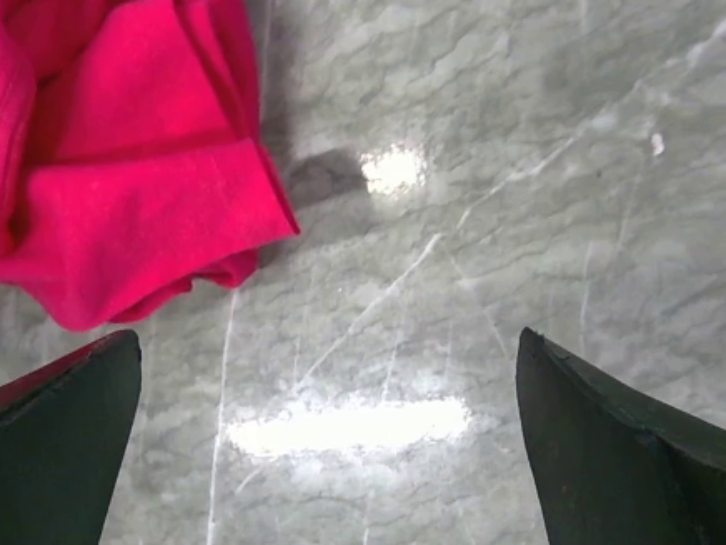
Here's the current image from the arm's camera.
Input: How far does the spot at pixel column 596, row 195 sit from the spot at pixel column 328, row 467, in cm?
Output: approximately 15.6cm
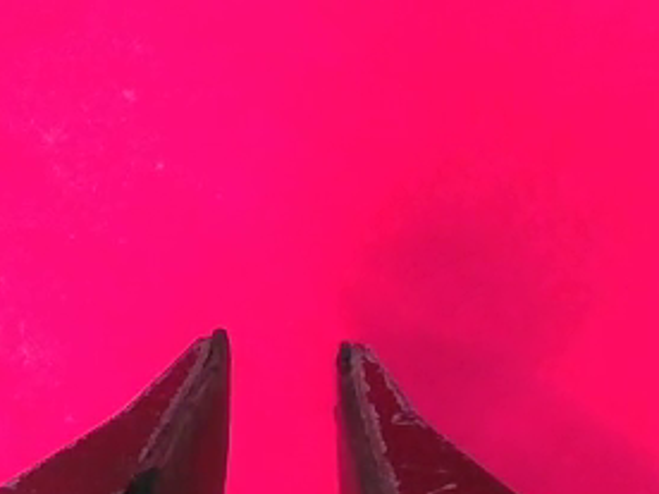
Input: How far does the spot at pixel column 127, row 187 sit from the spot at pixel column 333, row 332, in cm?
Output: approximately 5.1cm
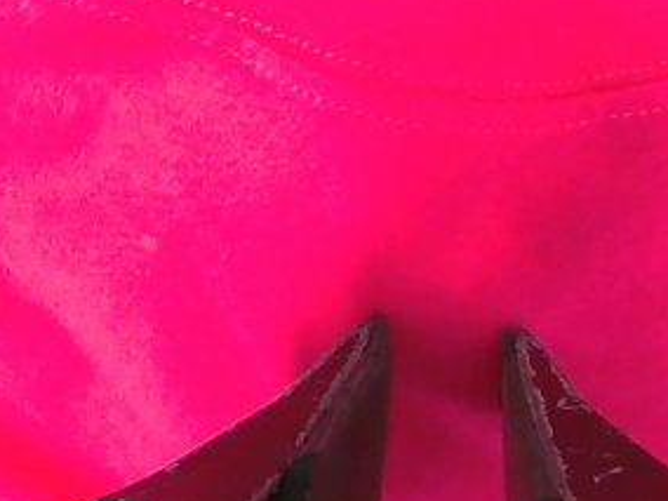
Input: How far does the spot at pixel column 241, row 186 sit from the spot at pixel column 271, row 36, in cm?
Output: approximately 2.4cm
